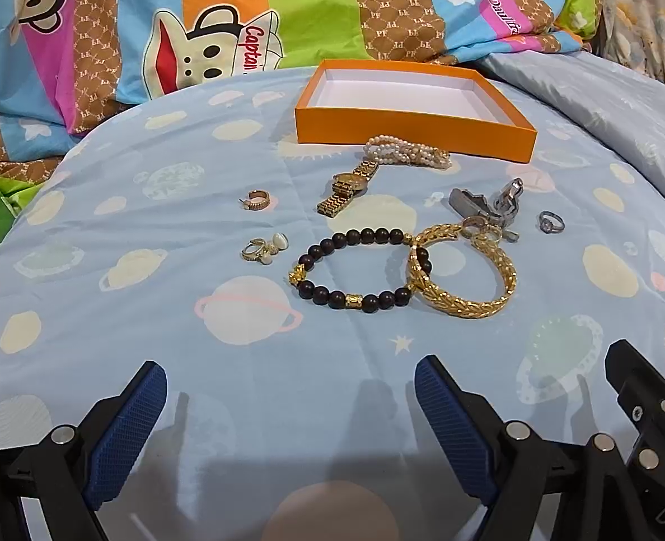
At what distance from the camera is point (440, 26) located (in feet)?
1.437

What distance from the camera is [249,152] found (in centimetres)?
26.7

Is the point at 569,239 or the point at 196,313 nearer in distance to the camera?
the point at 196,313

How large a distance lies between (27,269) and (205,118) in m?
0.241

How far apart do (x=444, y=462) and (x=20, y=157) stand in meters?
0.627

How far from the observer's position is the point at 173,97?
1.311 feet

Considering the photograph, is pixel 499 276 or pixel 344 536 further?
pixel 499 276

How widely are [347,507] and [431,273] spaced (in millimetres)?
118

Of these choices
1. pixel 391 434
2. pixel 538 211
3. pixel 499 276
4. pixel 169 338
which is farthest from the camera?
pixel 538 211

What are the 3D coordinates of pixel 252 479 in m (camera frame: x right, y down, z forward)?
(-0.027, 0.077, 0.108)

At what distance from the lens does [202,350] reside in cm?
14.4

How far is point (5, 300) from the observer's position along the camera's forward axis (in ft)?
0.514

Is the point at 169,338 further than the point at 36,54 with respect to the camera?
No

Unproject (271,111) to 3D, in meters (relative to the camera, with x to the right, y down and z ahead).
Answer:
(-0.060, -0.166, 0.329)

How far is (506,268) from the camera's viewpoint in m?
0.170

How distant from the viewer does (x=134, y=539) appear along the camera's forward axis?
0.275 ft

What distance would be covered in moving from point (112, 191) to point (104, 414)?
0.765 feet

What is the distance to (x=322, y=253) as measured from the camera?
0.181 m

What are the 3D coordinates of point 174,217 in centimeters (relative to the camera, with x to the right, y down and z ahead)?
(-10.5, -3.6, 21.2)

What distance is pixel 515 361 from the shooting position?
0.449ft

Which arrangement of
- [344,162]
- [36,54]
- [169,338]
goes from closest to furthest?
[169,338] < [344,162] < [36,54]

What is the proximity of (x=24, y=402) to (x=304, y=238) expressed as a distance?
0.183 meters

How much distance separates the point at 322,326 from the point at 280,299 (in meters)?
0.026
